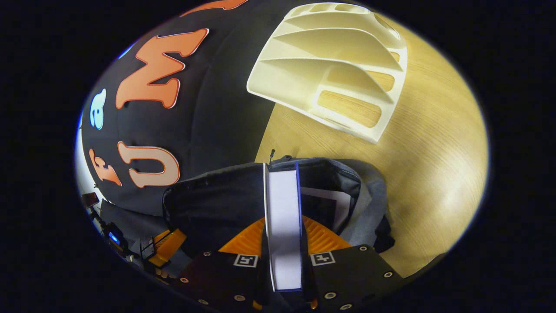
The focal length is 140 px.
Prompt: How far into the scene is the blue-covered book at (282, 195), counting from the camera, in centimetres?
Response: 13.2 cm

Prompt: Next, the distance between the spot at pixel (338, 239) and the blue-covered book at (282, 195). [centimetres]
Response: 7.1 cm

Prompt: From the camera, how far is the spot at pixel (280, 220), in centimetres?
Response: 12.1 cm

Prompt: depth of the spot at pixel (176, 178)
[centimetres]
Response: 55.0 cm

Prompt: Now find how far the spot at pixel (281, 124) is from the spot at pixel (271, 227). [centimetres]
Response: 47.0 cm

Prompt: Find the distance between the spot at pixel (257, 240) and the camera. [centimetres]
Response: 9.7 cm

